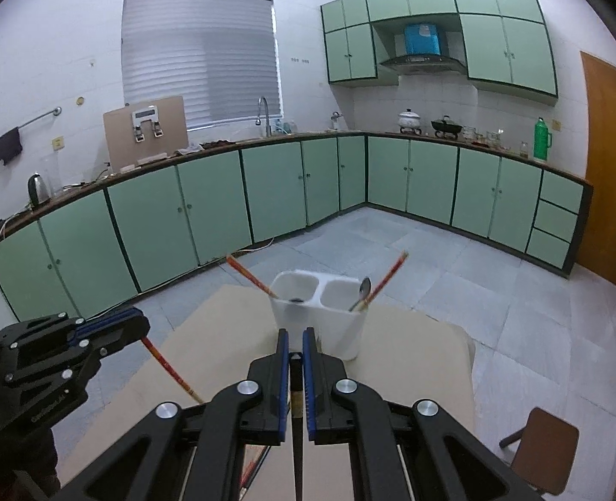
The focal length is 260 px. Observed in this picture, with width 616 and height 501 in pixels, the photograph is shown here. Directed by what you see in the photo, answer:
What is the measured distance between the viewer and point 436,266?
1595mm

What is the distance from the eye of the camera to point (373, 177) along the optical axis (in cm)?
252.9

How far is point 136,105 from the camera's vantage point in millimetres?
1181

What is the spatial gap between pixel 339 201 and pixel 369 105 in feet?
4.628

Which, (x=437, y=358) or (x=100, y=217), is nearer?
(x=437, y=358)

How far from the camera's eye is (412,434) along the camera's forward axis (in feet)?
0.197

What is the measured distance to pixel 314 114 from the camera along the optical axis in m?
2.537

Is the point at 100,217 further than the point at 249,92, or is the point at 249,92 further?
the point at 249,92

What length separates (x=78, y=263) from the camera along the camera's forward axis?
3.431 feet

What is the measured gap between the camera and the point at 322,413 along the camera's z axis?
69 mm

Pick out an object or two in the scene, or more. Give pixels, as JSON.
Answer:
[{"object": "black chopstick", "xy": [297, 448]}]

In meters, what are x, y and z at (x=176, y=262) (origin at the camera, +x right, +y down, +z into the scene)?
(-0.824, 0.068, 1.510)

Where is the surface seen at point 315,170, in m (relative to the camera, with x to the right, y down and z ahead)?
(0.064, -0.642, 2.051)

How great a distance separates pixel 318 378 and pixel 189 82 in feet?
7.432

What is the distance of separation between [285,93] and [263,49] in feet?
1.681

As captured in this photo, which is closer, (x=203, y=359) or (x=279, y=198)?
(x=203, y=359)

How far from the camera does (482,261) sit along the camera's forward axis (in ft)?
5.307

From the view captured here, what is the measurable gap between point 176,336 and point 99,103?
1841mm
